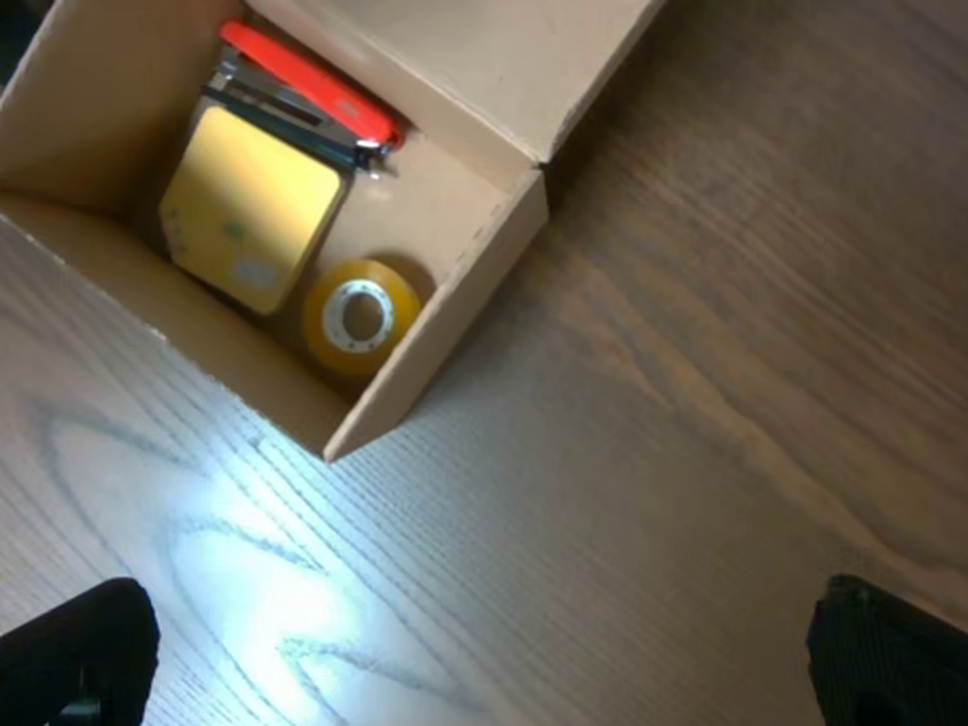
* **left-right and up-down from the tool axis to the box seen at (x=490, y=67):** right 5 mm, up 71 mm
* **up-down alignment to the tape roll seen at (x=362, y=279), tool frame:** down 23 mm
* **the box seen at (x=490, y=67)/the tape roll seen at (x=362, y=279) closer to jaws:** the box
